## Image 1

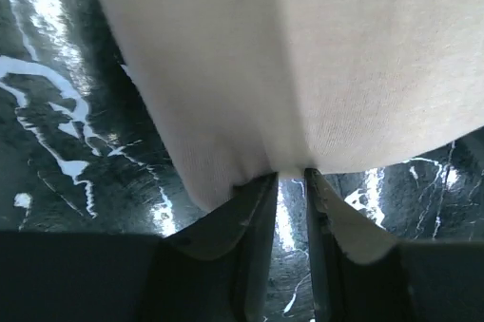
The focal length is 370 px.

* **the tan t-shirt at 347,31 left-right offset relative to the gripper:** 2.1 cm right
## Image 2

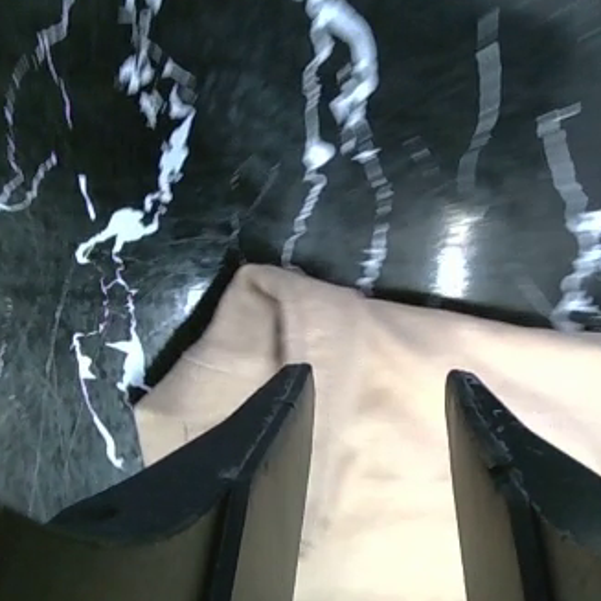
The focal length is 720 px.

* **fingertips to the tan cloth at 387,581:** 14.4 cm
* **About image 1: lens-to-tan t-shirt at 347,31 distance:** 13.1 cm
